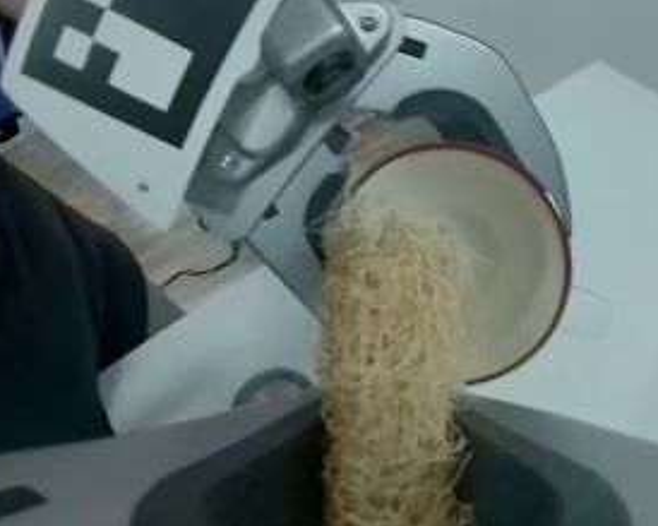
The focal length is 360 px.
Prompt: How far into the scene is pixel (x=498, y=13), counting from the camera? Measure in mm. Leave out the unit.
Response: 1254

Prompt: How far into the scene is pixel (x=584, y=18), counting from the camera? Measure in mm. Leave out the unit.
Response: 992

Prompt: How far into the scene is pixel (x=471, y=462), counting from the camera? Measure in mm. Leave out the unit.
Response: 89

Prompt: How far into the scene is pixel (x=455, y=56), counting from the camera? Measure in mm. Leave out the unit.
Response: 118

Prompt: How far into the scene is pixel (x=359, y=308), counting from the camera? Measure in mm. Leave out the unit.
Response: 101

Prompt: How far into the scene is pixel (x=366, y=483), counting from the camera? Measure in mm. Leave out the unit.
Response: 96

